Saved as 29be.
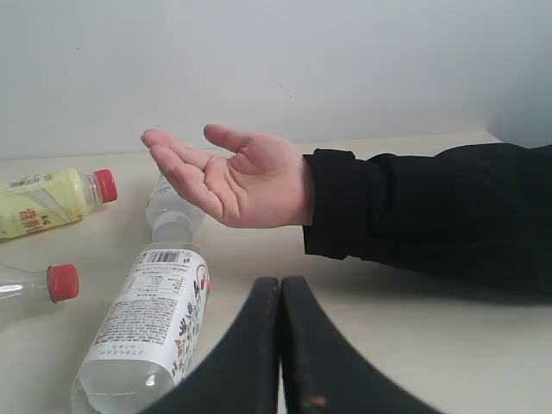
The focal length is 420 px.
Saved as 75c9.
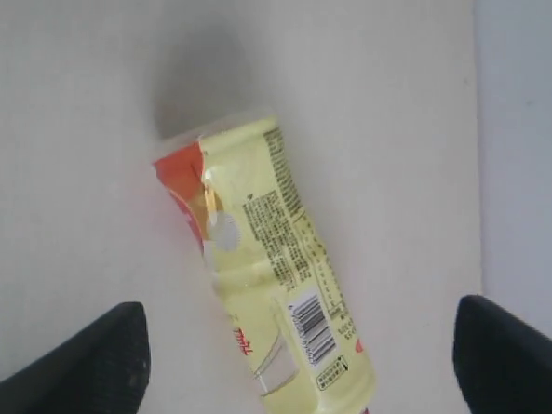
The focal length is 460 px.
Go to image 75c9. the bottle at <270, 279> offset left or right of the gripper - 1.3 centimeters to the left
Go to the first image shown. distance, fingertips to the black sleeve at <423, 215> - 23.1 centimeters
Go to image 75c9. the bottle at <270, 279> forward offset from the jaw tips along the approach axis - 8.8 centimeters
